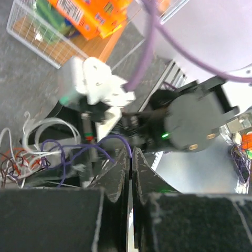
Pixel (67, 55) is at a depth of 442mm.
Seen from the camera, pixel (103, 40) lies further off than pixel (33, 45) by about 122mm.
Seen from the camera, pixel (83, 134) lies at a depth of 207mm.
